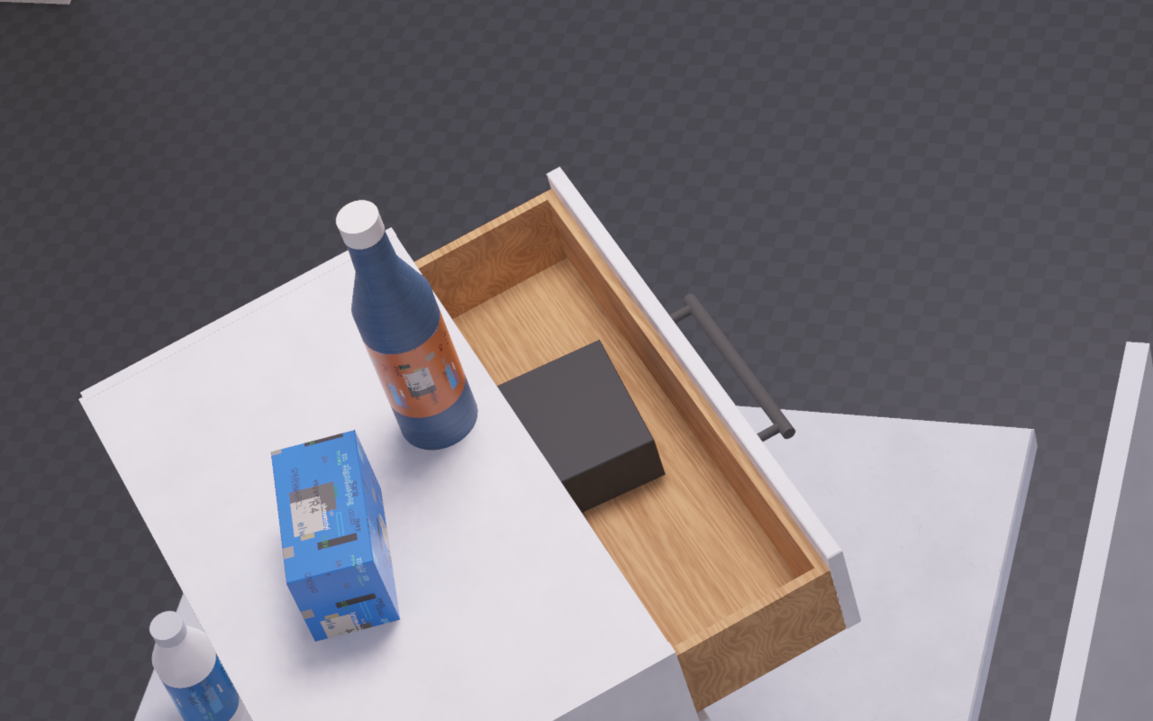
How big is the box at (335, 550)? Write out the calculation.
Physical span ≈ 14.1 cm
Opposite edges: (319, 439), (348, 633)
Apparent span = √((348 − 319)² + (633 − 439)²) = 196 px
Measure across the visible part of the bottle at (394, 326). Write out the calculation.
Physical span ≈ 5.8 cm
Opposite edges: (362, 339), (438, 309)
Apparent span = √((438 − 362)² + (339 − 309)²) = 82 px
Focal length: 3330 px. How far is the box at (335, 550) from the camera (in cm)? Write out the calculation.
Distance = focal length × physical span / apparent span = 3330 × 14.1 / 196 = 239.6 cm
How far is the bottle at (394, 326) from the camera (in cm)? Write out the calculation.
Distance = focal length × physical span / apparent span = 3330 × 5.8 / 82 = 235.5 cm
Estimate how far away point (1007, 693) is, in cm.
383.1
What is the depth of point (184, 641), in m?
2.914
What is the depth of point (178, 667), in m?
2.919
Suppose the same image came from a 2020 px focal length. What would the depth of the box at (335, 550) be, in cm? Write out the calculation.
Distance = focal length × physical span / apparent span = 2020 × 14.1 / 196 = 145.3 cm
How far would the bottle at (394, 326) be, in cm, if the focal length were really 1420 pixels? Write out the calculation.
Distance = focal length × physical span / apparent span = 1420 × 5.8 / 82 = 100.4 cm
